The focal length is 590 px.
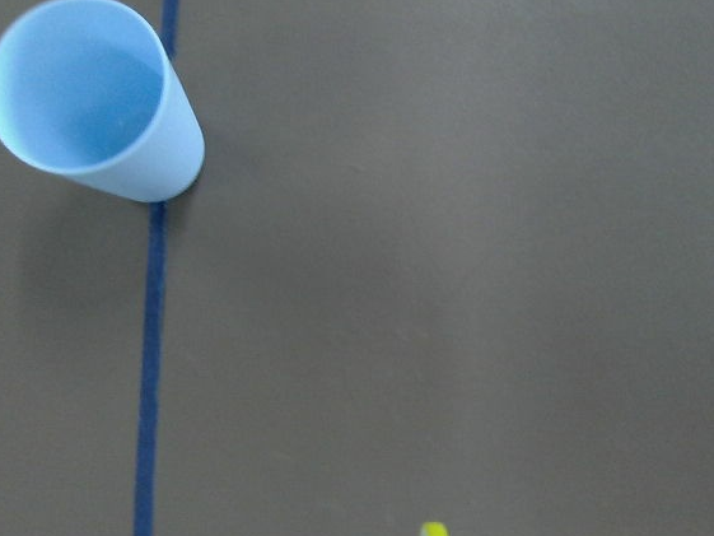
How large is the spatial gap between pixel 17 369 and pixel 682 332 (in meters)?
0.35

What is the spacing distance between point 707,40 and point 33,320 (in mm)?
401

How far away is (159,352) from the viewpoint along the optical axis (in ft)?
1.02

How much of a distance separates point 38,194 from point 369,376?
20.6 cm

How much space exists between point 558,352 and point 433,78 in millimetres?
165

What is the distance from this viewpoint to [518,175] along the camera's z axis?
1.050 ft

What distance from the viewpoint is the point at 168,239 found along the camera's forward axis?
0.32m

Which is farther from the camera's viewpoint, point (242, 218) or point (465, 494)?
point (242, 218)

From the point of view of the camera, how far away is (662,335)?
305 millimetres

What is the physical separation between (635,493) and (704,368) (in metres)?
0.07

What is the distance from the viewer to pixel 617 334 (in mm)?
306

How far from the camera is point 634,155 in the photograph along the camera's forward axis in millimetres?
319

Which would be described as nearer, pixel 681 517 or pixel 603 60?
pixel 681 517

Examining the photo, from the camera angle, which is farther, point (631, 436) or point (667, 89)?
point (667, 89)

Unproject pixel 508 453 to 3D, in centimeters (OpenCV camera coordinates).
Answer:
(7.8, 9.6, 29.9)

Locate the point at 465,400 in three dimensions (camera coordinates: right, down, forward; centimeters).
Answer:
(5.6, 6.9, 30.4)

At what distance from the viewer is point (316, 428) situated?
0.30 m

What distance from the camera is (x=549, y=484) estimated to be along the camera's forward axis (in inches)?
11.66

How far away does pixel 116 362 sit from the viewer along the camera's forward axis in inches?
12.27

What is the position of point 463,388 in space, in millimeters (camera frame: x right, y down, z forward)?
(56, 63, 305)

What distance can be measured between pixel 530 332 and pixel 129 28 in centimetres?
24.0
